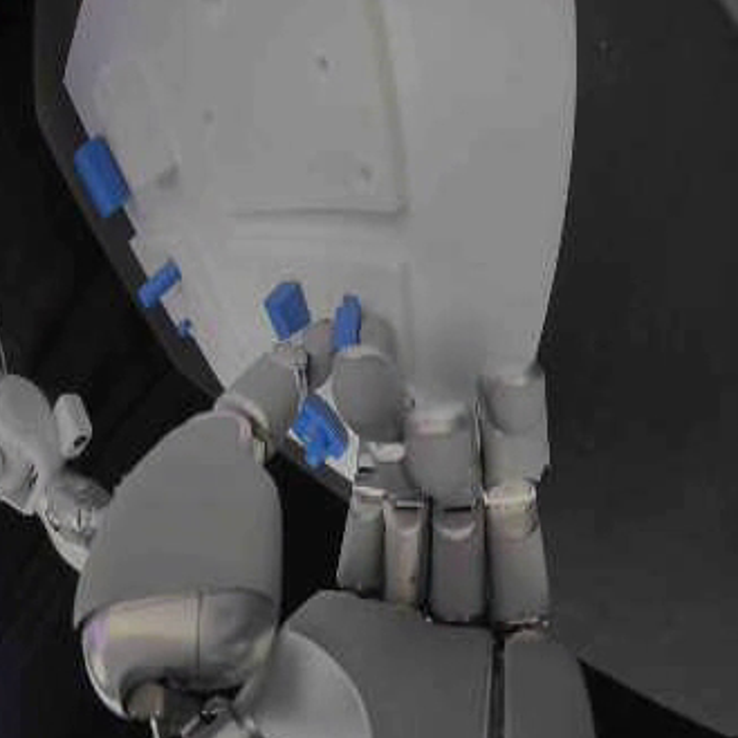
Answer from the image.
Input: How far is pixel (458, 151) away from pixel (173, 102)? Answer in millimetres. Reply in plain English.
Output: The distance is about 142 mm.
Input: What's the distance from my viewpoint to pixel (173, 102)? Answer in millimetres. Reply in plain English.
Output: About 117 mm.
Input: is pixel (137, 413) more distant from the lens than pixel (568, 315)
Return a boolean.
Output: true
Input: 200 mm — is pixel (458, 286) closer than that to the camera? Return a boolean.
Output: true
